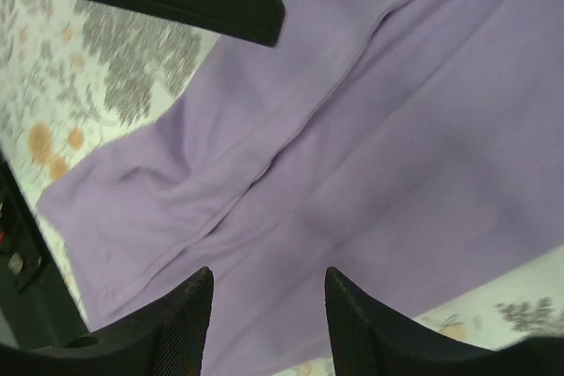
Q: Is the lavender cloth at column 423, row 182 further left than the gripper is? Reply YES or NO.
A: NO
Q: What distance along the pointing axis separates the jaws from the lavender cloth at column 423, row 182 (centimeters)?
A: approx. 6.3cm
